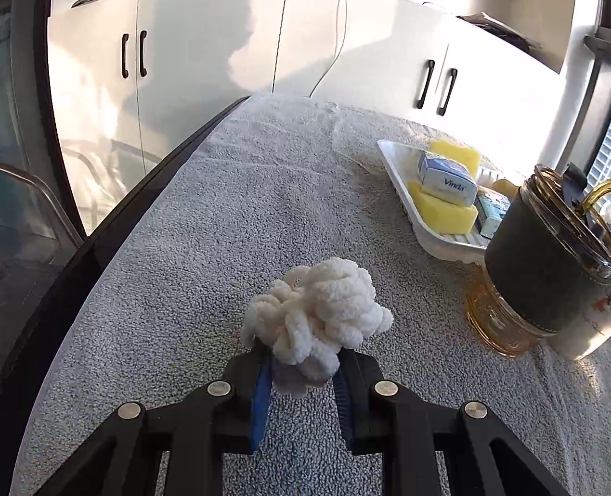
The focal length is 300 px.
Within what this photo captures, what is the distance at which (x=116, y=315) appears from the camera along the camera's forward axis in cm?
14.6

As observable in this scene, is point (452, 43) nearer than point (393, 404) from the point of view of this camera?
No

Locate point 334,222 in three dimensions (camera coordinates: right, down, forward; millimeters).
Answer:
(24, -21, 244)

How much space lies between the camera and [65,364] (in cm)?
11.4

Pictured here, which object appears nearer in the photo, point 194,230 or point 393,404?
point 393,404

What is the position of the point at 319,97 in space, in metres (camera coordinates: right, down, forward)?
(0.035, -0.357, 0.639)

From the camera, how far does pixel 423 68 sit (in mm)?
559

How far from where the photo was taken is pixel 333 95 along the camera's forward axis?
634 mm

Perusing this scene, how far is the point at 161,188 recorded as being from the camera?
25.2cm

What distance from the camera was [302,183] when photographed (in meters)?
0.277

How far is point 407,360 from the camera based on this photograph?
6.13 inches

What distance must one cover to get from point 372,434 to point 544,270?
131 millimetres

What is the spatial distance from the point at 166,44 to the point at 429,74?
0.635 metres

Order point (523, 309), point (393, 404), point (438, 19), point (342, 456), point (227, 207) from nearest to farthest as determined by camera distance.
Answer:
point (393, 404)
point (342, 456)
point (523, 309)
point (227, 207)
point (438, 19)

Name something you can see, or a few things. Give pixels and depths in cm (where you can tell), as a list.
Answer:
- tissue pack [448,180]: 24.2 cm
- grey towel [255,199]: 25.2 cm
- white tray [428,233]: 20.0 cm
- dark-sleeved amber tumbler [539,267]: 12.3 cm
- white lidded mug [606,315]

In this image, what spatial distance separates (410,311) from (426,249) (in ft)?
0.223

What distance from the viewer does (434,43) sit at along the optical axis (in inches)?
20.17

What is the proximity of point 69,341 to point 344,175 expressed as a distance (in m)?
0.289
